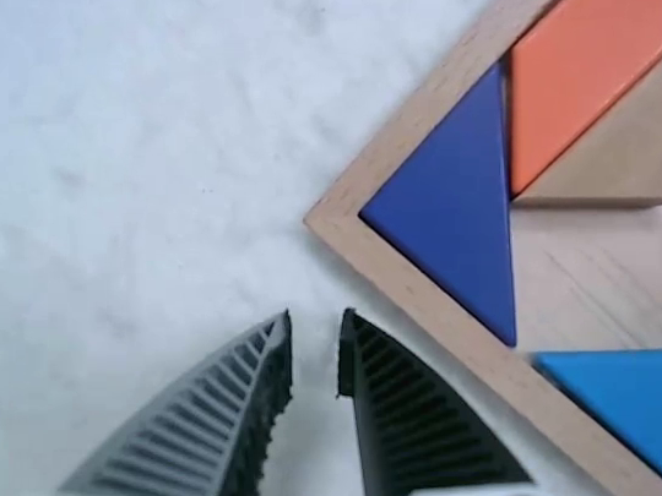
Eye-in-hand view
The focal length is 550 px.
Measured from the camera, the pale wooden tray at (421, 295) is 5 in away.
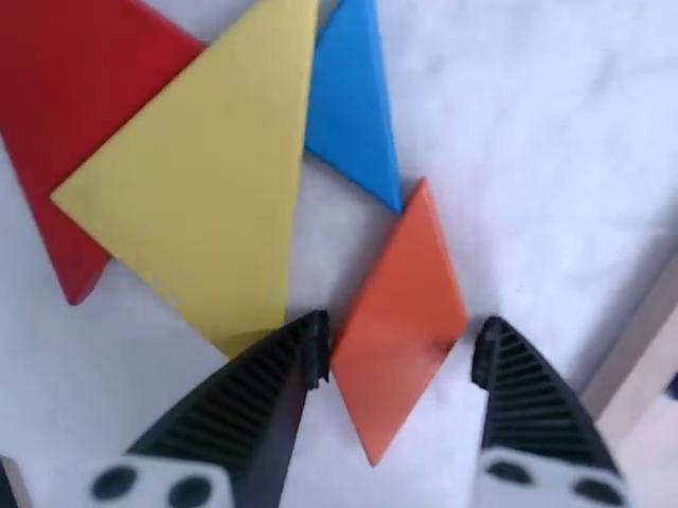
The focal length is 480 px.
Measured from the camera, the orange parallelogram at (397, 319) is 4 in away.
